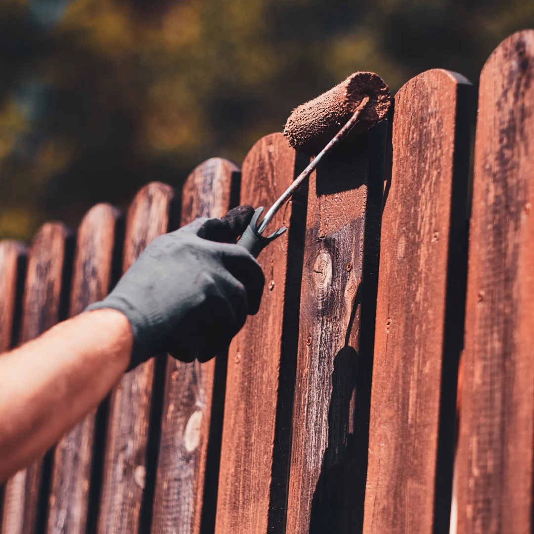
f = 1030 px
1. How far off is the black work glove from whoever took this picture? (in centimetres)
87.8
2. How wide must the gripper open to fit around the black work glove? (in centimetres)
10.7
